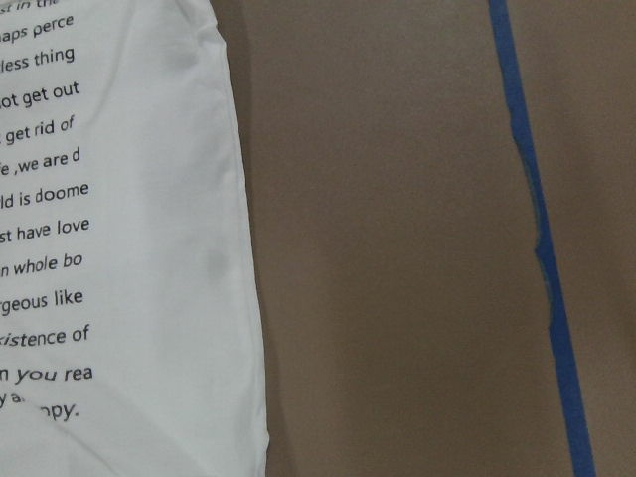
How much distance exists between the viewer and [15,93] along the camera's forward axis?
0.991 ft

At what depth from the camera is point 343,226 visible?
0.26 meters

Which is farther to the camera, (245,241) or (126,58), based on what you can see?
(126,58)

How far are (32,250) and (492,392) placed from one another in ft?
0.92

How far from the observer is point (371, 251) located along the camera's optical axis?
0.834ft

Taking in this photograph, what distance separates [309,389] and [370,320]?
0.05 meters

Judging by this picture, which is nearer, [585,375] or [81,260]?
[585,375]

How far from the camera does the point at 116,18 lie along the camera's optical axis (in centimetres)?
29.4

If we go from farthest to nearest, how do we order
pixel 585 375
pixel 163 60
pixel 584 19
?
pixel 163 60 → pixel 584 19 → pixel 585 375

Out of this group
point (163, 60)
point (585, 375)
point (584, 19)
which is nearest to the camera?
point (585, 375)

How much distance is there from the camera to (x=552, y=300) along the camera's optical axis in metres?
0.24

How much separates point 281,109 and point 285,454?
0.20 metres

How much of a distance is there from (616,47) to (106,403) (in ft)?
1.13

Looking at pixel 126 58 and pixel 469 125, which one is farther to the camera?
pixel 126 58

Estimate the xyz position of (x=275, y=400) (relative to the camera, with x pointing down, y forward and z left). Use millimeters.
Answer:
(90, 253, 24)

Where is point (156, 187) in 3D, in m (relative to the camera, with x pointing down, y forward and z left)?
(-0.030, 0.277, 0.098)

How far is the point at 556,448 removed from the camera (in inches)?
8.95

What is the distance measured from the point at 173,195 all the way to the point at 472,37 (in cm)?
19.5

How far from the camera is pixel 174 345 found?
26.0 cm

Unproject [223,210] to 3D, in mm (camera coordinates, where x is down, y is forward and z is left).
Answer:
(-16, 267, 56)

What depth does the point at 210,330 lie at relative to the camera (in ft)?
0.85

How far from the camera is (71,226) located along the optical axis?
0.28 metres

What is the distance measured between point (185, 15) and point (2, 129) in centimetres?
14.4
